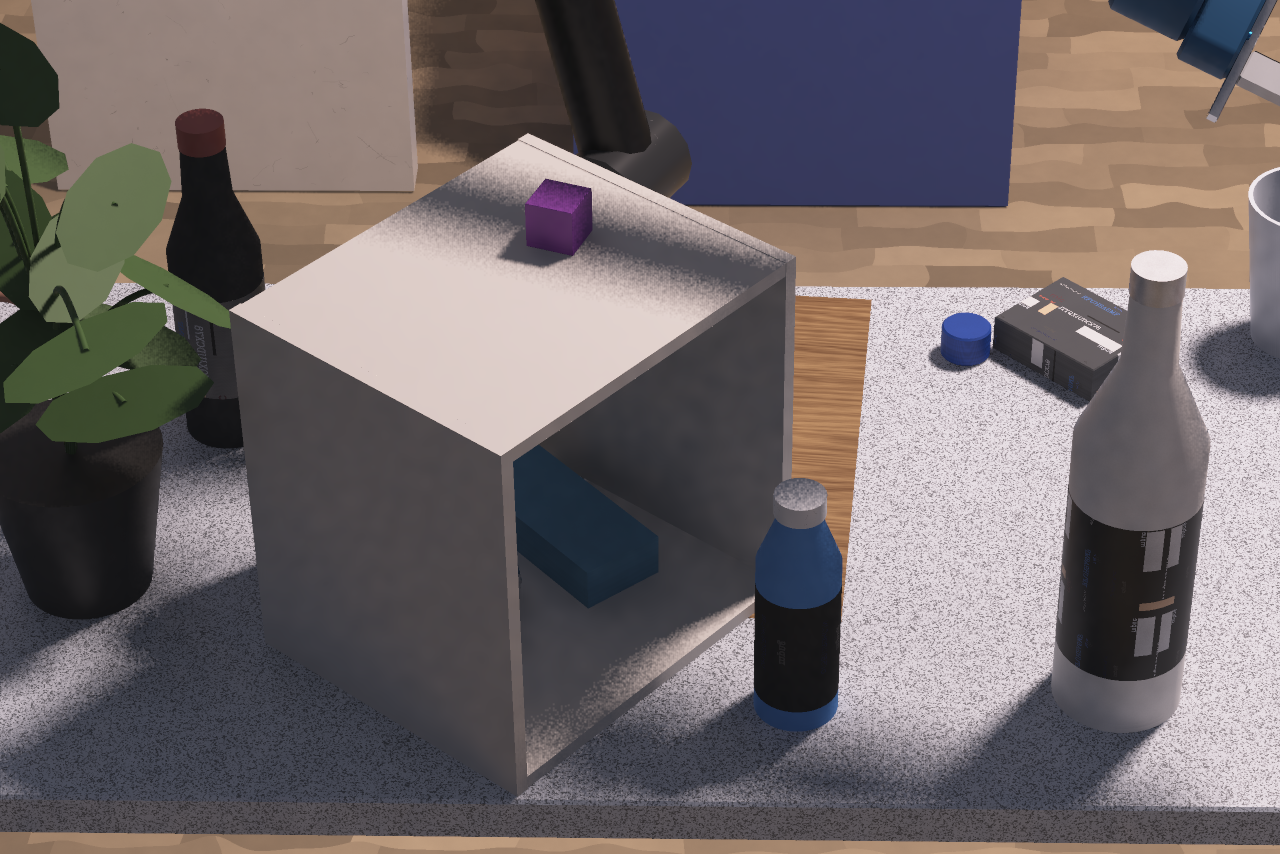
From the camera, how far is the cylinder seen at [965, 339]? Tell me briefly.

The cylinder seen at [965, 339] sits about 7.0 ft away.

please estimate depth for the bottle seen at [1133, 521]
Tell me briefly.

The camera is 5.7 ft from the bottle seen at [1133, 521].

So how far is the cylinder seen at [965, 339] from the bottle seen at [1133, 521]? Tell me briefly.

Straight line: 1.3 ft.

